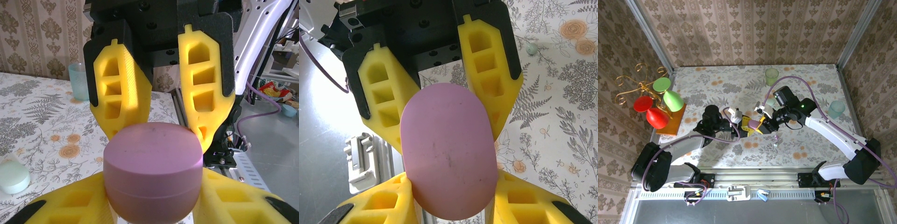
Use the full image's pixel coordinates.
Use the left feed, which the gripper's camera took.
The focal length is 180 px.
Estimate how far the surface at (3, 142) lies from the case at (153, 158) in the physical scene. about 43.1 cm
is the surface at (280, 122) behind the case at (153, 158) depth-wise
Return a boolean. true
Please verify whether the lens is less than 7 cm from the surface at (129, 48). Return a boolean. false
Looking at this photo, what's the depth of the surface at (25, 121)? about 43.0 cm
